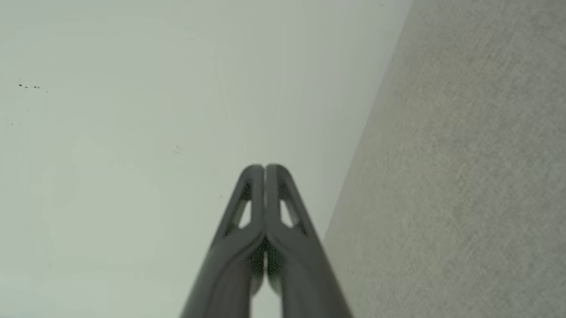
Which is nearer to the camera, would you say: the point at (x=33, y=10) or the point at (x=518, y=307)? the point at (x=518, y=307)
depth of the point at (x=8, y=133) 0.671 metres
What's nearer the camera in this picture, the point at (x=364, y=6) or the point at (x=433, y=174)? the point at (x=433, y=174)
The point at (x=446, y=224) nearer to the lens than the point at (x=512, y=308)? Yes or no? no
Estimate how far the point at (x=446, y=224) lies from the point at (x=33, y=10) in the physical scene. 0.622 metres
